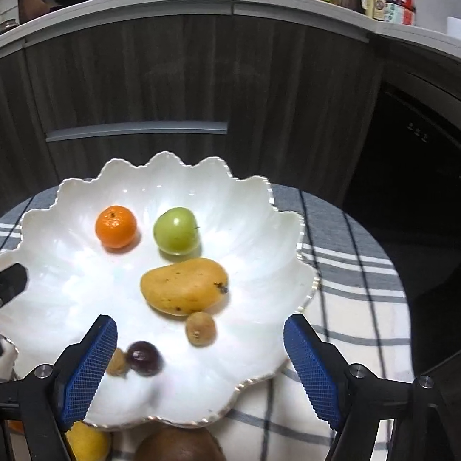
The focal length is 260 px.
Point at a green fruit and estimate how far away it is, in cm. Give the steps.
Location: (175, 229)
Edge pixels: (171, 208), (179, 254)
Size in pixels = √((179 − 171)² + (254 − 208)²) = 47 px
Actual size ≈ 4.5 cm
Depth = focal length × actual size ÷ size in pixels = 260 × 4.5 ÷ 47 = 24.9 cm
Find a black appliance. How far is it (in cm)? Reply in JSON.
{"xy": [423, 208], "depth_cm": 38.1}
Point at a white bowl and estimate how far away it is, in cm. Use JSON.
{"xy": [76, 281], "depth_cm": 25.7}
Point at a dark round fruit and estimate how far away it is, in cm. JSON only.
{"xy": [142, 355], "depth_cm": 18.2}
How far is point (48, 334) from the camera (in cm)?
20.0
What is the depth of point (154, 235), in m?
0.259
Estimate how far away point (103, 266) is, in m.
0.271
